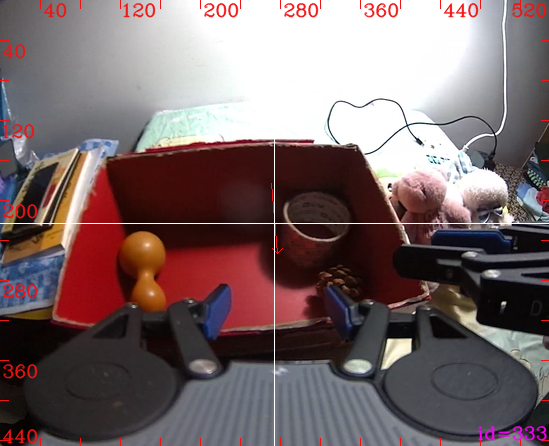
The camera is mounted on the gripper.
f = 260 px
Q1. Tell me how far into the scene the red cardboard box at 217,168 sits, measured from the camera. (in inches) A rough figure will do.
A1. 11in

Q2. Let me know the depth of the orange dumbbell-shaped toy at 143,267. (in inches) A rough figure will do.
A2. 10in

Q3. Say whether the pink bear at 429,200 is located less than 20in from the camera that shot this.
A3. Yes

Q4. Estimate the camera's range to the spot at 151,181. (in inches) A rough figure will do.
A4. 11in

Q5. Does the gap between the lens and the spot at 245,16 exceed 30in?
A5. No

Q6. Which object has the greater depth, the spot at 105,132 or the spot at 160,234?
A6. The spot at 105,132

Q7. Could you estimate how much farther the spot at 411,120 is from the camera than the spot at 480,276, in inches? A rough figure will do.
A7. 21in

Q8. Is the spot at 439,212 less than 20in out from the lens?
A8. Yes

